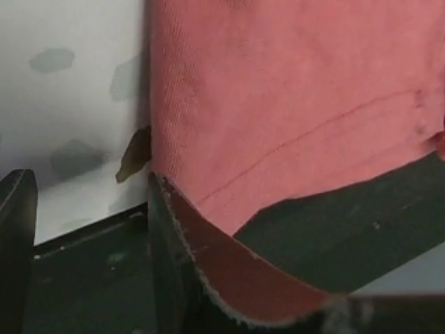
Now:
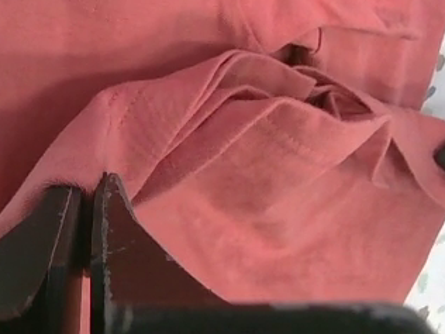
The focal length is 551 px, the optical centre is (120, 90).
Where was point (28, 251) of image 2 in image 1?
on the gripper
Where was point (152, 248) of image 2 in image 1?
on the gripper
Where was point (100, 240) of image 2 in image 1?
on the gripper
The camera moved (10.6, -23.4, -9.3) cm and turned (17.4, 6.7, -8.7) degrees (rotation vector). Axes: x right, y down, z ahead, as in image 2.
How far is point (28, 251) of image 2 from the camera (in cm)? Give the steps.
Same point in image 1: it moves with the camera, so can't triangulate
Depth ≈ 8.9 cm
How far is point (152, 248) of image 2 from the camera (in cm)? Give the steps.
Same point in image 1: it moves with the camera, so can't triangulate
Depth ≈ 9.1 cm
